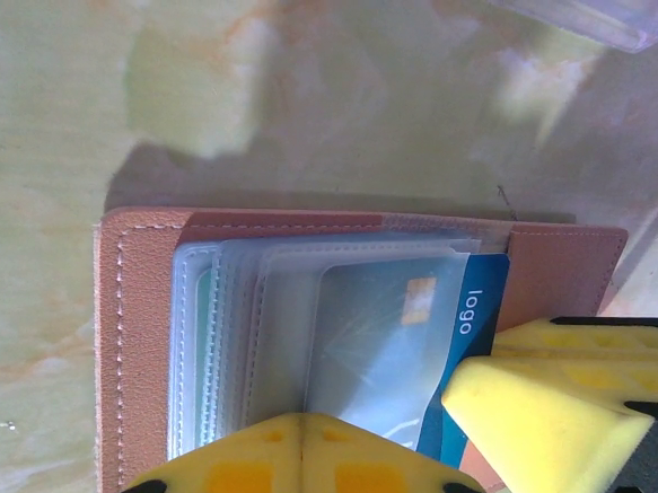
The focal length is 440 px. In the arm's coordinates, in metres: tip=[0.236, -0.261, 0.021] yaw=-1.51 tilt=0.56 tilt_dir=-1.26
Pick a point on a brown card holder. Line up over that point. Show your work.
Brown card holder: pixel (561, 262)
Going straight down, the gripper lands at: (301, 408)
Error right in the image ≈ 0.091 m
Error up in the image ≈ 0.016 m
Image right, in the arm's axes = (cos(yaw), sin(yaw)) = (cos(-1.51), sin(-1.51)) = (0.061, -0.998)
Image up, in the arm's axes = (-sin(yaw), cos(yaw)) = (0.998, 0.061)
Move = error right × image right + error up × image up = 0.091 × (0.061, -0.998) + 0.016 × (0.998, 0.061) = (0.022, -0.090) m
Goal = tip + move = (0.236, -0.261) + (0.022, -0.090) = (0.258, -0.351) m
Distance to move = √(0.022² + (-0.090)²) = 0.093 m
Already lined up (within 0.02 m)? 0.093 ≥ 0.02, so no
